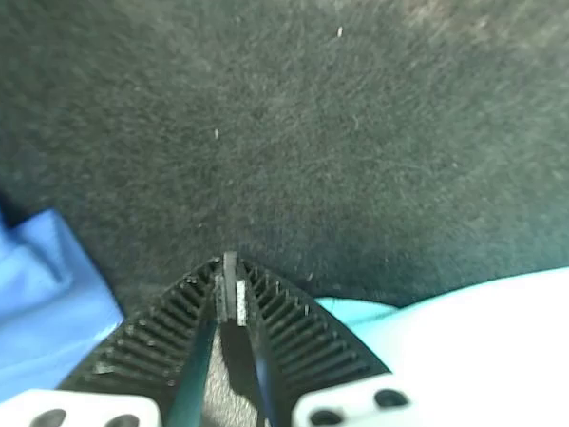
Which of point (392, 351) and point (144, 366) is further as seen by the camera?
point (392, 351)

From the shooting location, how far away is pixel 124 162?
123mm

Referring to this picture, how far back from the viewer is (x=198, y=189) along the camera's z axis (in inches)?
5.00

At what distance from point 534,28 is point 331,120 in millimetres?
55

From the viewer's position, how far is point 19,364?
0.477 feet

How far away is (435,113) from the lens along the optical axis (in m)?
0.120

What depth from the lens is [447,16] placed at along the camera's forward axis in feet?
0.357

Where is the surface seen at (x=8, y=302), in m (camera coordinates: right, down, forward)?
(-0.085, 0.028, 0.132)

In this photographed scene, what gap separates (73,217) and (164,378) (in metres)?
0.068

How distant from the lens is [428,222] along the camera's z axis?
5.29 inches

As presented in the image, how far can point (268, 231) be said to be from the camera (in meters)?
0.134

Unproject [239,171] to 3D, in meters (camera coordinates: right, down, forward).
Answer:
(-0.013, -0.012, 0.125)

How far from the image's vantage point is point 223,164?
0.407 feet

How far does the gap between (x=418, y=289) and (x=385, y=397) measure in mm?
69

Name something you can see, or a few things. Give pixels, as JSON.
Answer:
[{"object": "teal cloth", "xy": [472, 318]}]

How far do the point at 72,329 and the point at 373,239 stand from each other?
10.2cm

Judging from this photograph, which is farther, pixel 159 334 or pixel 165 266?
pixel 165 266
